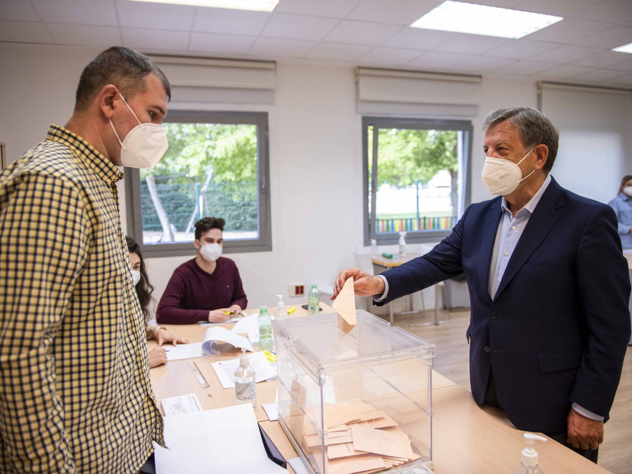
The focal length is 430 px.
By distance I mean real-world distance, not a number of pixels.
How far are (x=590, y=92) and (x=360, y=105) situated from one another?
11.7ft

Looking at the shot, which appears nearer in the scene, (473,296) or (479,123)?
(473,296)

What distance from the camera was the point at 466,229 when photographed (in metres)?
1.64

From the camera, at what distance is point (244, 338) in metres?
2.09

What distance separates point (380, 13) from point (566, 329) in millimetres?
3039

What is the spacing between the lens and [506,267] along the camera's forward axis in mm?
1368

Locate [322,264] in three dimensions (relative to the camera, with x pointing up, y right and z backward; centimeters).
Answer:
(-32, 8, -504)

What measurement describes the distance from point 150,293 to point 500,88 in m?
5.14

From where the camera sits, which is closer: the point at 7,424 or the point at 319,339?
the point at 7,424

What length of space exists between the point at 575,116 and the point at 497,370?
5.97 m

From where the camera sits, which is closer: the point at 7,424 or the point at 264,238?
the point at 7,424

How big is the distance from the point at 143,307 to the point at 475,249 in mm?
1775

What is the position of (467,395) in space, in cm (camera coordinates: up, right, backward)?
(-56, 53, -152)

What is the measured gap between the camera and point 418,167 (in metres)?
5.52

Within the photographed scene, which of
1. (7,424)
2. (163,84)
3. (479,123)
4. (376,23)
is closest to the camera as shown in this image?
(7,424)

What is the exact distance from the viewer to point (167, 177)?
177 inches

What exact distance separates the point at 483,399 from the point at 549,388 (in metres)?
0.21

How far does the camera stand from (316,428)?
1.04 meters

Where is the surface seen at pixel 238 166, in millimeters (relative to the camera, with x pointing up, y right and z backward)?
(772, -850, -4712)

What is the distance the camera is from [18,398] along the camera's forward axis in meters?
0.71

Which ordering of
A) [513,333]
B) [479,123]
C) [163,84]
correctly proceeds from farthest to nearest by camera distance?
[479,123] > [513,333] > [163,84]

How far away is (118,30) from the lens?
11.9 ft

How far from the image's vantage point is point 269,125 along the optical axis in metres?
4.69
